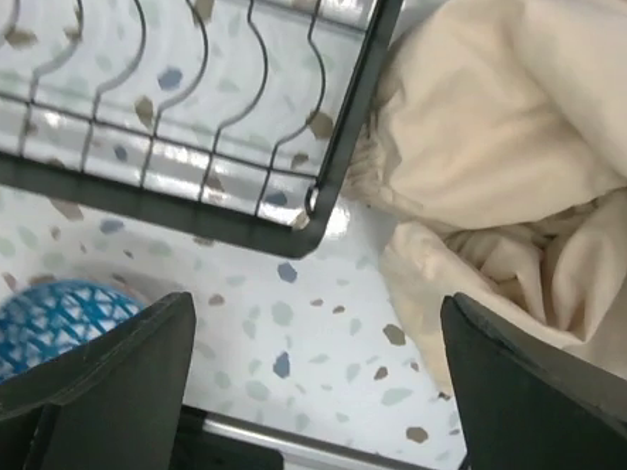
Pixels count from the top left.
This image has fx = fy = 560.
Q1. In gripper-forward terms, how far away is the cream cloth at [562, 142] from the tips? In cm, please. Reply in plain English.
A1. The forward distance from the fingertips along the tool axis to the cream cloth at [562, 142] is 14.2 cm.

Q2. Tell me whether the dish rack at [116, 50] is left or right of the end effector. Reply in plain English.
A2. The side of the gripper that the dish rack at [116, 50] is on is the left.

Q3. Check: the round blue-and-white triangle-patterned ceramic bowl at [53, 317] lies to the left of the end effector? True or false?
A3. true

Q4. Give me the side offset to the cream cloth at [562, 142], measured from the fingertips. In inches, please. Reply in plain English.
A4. Compared with the fingertips, the cream cloth at [562, 142] sits off to the side by 5.0 in to the right.

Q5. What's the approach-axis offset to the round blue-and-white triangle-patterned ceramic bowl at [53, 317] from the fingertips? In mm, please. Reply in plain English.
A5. The gripper's remaining advance to be level with the round blue-and-white triangle-patterned ceramic bowl at [53, 317] is 102 mm.

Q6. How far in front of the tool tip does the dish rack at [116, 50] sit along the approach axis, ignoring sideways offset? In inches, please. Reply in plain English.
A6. Projected onto the approach axis, the distance from the fingertips to the dish rack at [116, 50] comes to 8.5 in.

